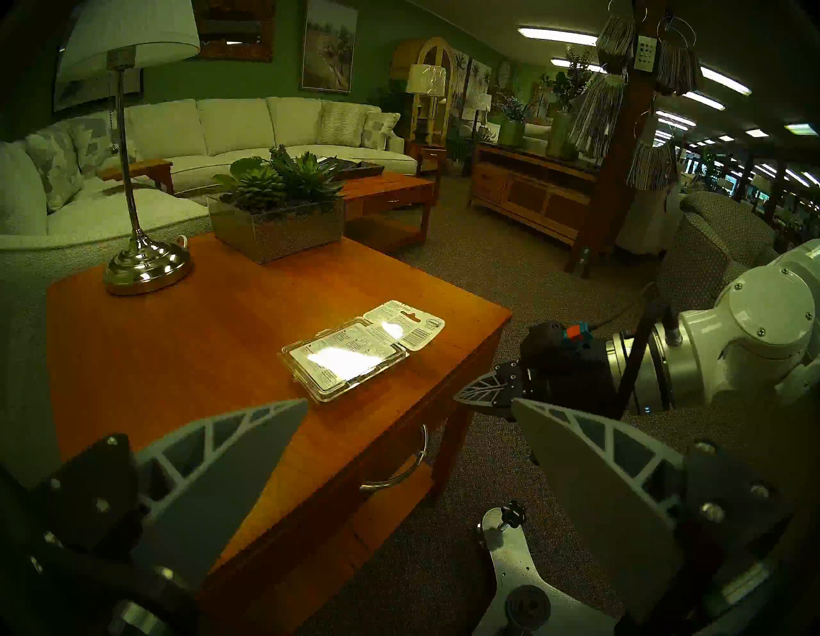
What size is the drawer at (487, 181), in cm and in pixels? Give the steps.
Real span ≈ 32.6 cm
Edge pixels: (483, 198), (491, 166)
Apparent span = √((491 − 483)² + (198 − 166)²) = 33 px
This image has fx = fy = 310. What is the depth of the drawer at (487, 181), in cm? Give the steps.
Distance = focal length × real span / apparent span = 310 × 32.6 / 33 = 306.2 cm
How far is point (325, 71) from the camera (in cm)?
298.8
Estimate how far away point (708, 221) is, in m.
1.501
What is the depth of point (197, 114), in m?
2.100
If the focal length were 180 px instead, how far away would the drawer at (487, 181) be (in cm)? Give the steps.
Distance = focal length × real span / apparent span = 180 × 32.6 / 33 = 177.8 cm
